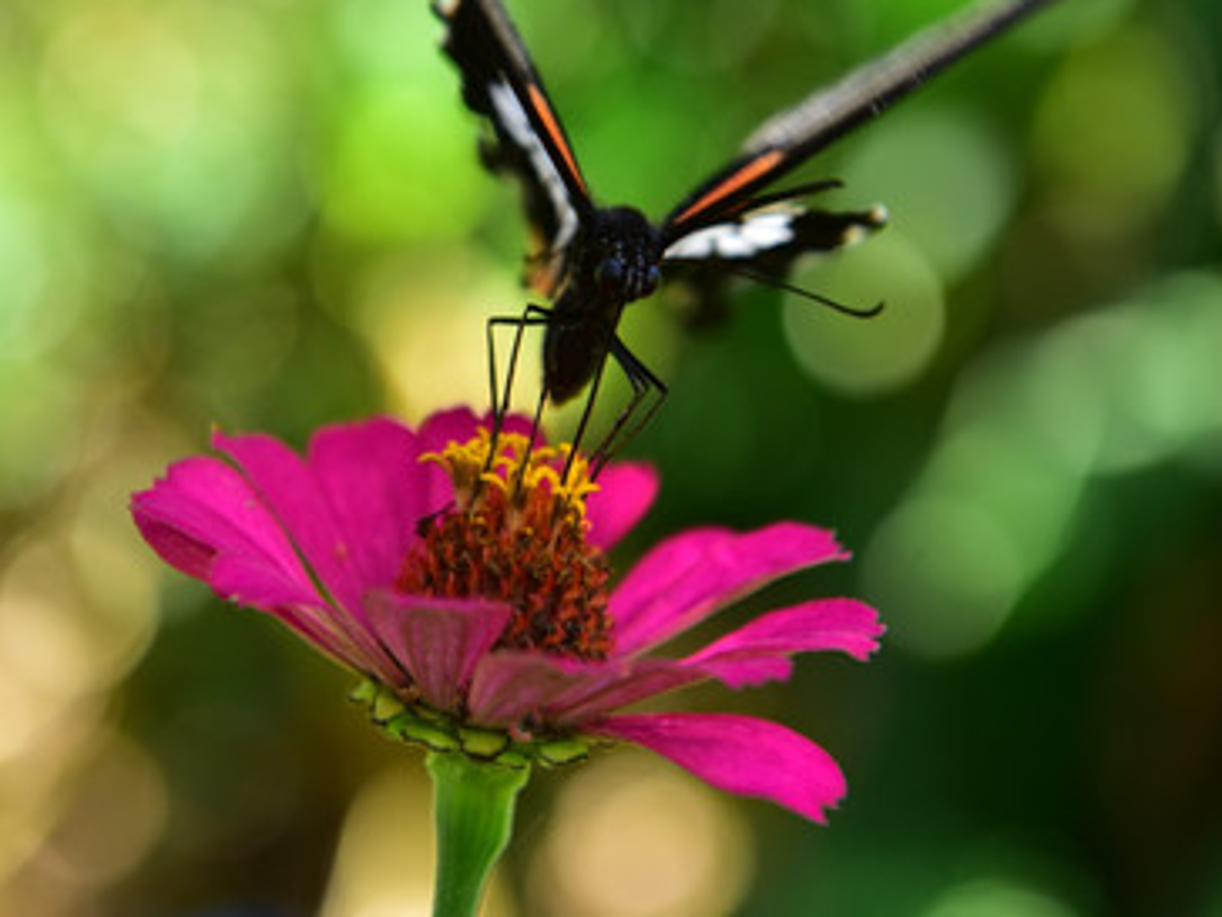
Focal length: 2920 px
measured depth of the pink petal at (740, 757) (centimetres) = 22.1
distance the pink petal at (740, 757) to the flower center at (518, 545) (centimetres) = 3.5
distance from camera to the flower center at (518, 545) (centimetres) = 24.9
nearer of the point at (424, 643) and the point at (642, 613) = point at (424, 643)
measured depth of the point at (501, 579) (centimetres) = 24.7
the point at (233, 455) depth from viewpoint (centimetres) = 24.1
